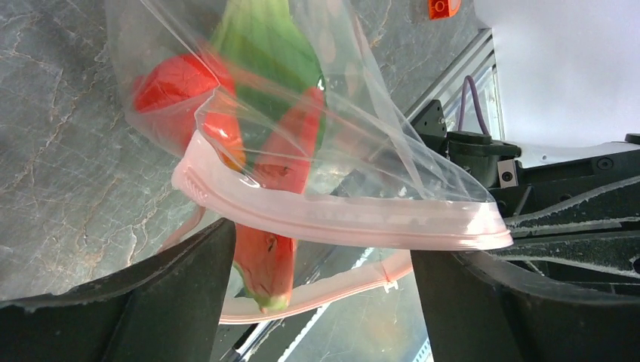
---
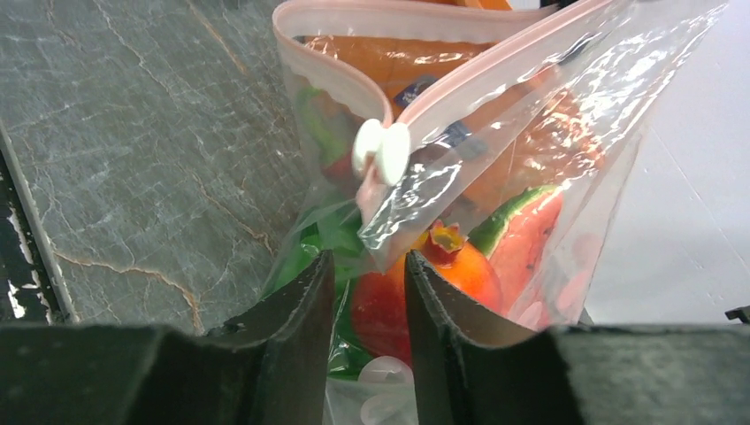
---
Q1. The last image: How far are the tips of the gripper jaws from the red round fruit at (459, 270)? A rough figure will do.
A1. About 4 cm.

